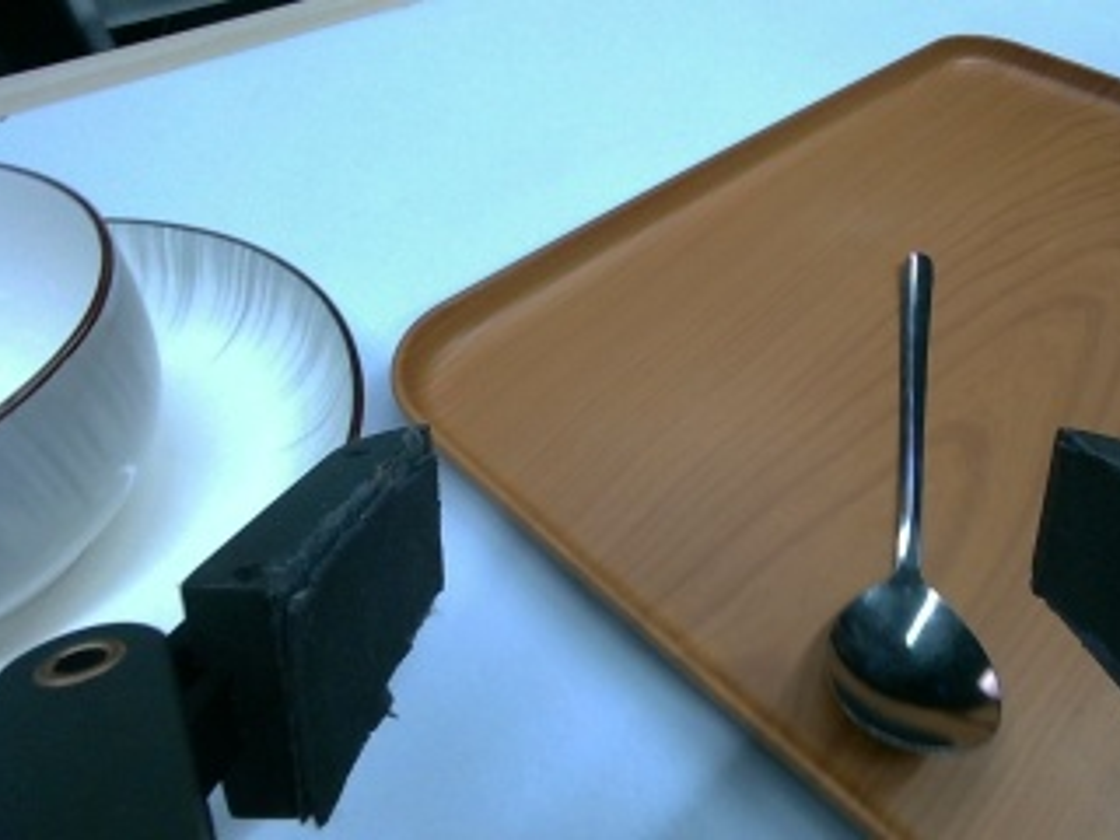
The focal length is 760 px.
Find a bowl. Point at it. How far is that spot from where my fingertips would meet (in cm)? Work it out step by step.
Where the fingertips would meet: at (737, 470), depth ≈ 11.4 cm
Bowl: at (47, 372), depth ≈ 12.7 cm
Ahead = object depth − fingertip depth = 12.7 − 11.4 = 1.3 cm
Right of the fingertips ≈ -11.5 cm
Down from the fingertips ≈ -1.5 cm
Total distance = √(ahead² + right² + down²) = √(1.3² + (-11.5)² + (-1.5)²) = 11.7 cm
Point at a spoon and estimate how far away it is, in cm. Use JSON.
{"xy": [915, 684], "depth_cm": 15.1}
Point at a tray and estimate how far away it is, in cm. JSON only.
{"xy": [649, 383], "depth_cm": 23.5}
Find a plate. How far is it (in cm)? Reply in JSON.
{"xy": [260, 383], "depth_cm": 21.4}
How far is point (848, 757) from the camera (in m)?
0.162
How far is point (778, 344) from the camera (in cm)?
24.9
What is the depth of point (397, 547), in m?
0.081
